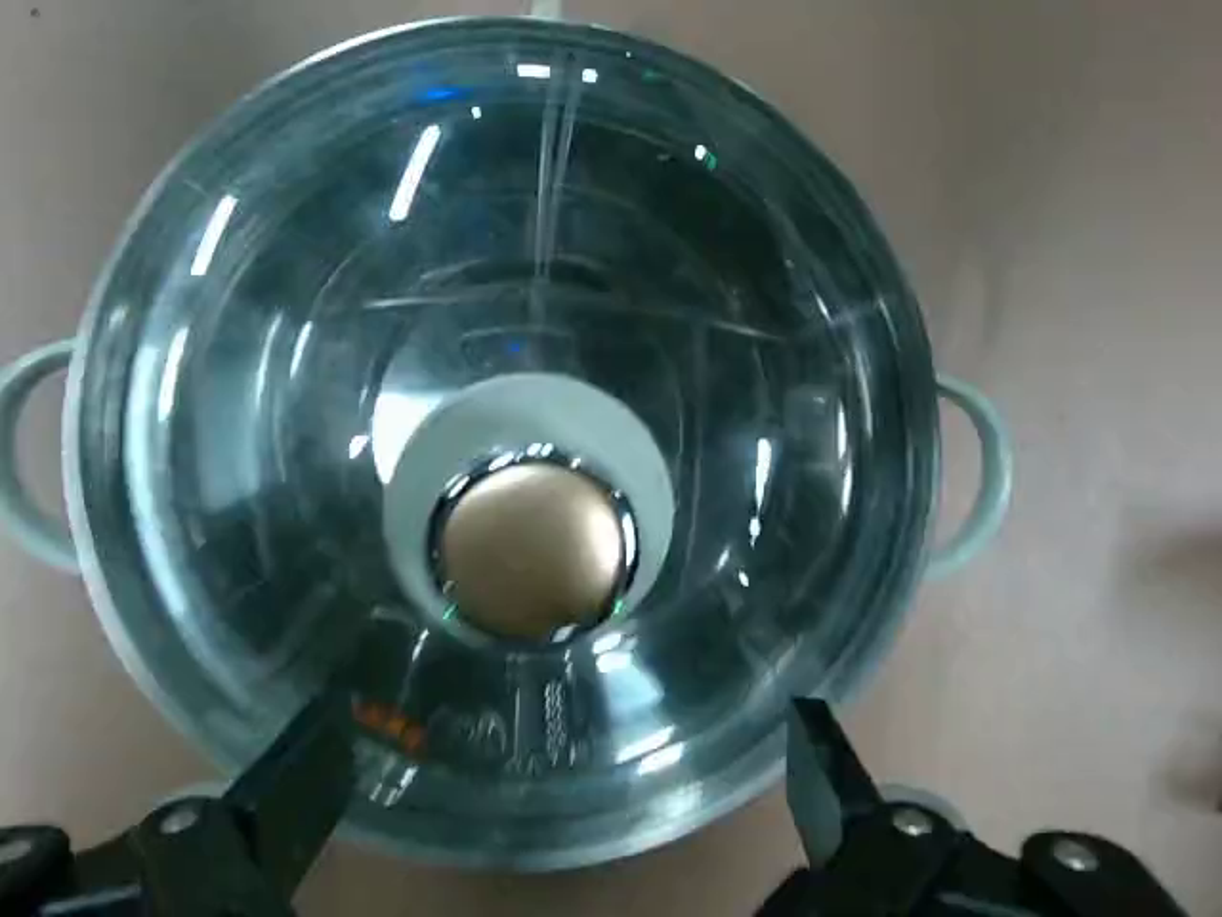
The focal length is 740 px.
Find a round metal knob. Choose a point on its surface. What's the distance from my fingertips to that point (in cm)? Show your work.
Where the fingertips would meet: at (575, 709), depth ≈ 15.6 cm
Round metal knob: at (531, 553), depth ≈ 14.7 cm
Ahead = object depth - fingertip depth = 14.7 - 15.6 = -0.9 cm
Right of the fingertips ≈ -0.8 cm
Down from the fingertips ≈ -3.4 cm
Distance = sqrt(ahead^2 + right^2 + down^2) = sqrt((-0.9)^2 + (-0.8)^2 + (-3.4)^2) = 3.6 cm
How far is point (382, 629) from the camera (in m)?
0.249
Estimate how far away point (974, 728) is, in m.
0.395
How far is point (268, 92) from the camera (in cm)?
17.9
